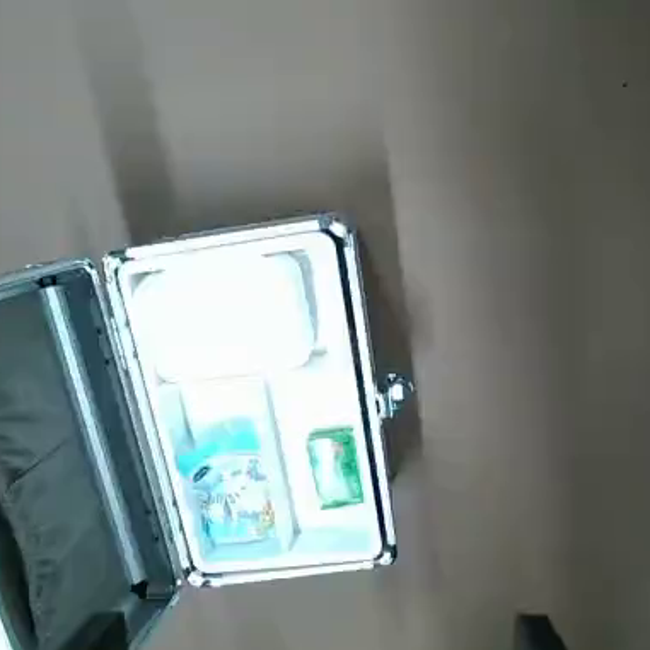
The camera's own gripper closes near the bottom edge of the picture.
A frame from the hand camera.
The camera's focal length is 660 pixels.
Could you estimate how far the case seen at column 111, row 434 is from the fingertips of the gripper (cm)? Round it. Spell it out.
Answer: thirty-five centimetres
